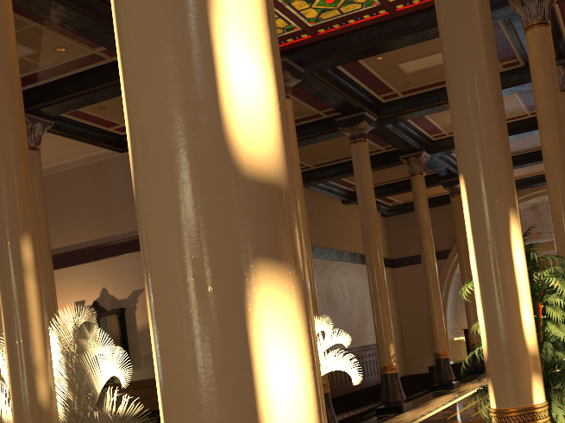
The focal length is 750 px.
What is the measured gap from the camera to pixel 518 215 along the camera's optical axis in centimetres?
469

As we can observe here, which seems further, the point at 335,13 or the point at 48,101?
the point at 48,101

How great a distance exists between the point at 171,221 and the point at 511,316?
3445 millimetres

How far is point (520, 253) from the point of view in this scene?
4607 mm

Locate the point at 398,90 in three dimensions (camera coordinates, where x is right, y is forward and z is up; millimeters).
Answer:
(2225, 14817, 2338)

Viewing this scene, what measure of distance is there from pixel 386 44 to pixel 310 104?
3527 millimetres

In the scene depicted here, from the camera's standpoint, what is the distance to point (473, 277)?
15.5 feet

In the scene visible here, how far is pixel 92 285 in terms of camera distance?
54.5 feet

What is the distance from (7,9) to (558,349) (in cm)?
538

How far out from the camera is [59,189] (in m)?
17.3

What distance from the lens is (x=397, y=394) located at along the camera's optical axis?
13937mm

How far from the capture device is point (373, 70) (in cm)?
1362

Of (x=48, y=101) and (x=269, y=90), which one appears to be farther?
(x=48, y=101)

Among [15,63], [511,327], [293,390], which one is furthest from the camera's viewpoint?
[15,63]

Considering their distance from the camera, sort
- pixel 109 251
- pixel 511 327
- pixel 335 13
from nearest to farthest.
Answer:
pixel 511 327 → pixel 335 13 → pixel 109 251

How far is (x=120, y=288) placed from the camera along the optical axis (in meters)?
16.3

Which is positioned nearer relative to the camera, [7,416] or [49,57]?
[7,416]

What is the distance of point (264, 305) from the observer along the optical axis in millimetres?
1495

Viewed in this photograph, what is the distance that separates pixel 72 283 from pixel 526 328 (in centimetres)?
1381

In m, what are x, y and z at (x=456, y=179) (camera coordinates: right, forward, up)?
(5.13, 22.05, 0.95)

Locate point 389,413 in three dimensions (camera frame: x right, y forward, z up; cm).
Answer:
(208, 1384, -385)

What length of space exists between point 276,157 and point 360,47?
415 inches

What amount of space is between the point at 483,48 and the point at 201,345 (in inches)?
152
